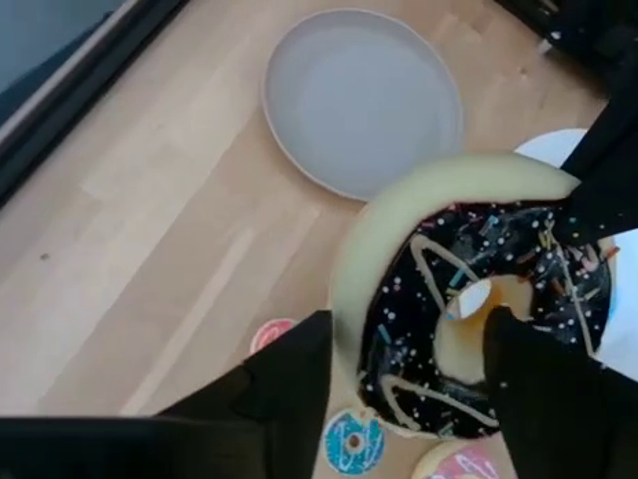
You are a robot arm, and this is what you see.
Viewed through the wrist-mounted camera, the white plate at pixel (362, 103) is displaced vertically from the gripper's boresight by 4.5 cm up.
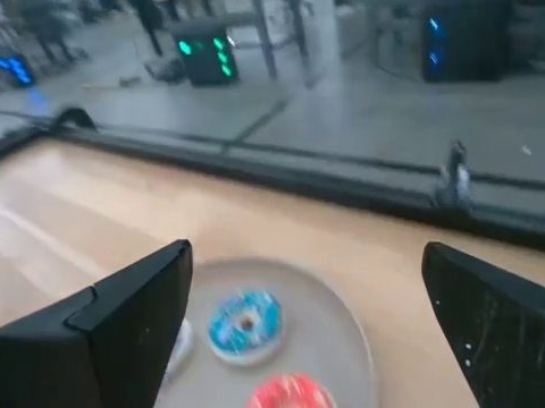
Viewed through the wrist-mounted camera, the light blue donut is displaced vertically from the gripper's boresight by 8.9 cm down.
